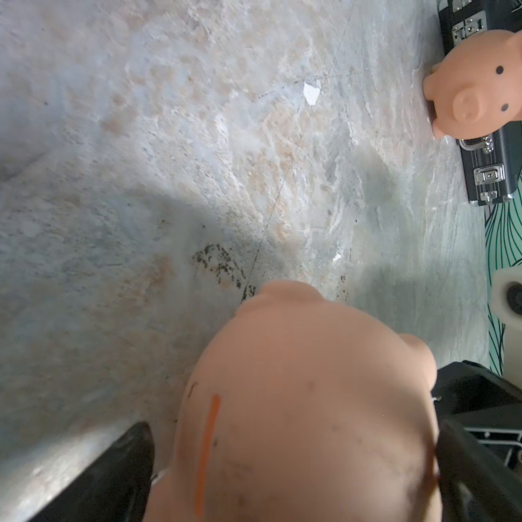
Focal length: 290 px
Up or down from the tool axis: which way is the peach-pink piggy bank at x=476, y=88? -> up
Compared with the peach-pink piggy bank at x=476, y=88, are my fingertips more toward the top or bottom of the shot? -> bottom
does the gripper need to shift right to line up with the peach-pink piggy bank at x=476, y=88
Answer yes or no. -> yes
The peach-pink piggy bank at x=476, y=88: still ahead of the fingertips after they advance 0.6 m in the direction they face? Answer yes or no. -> no
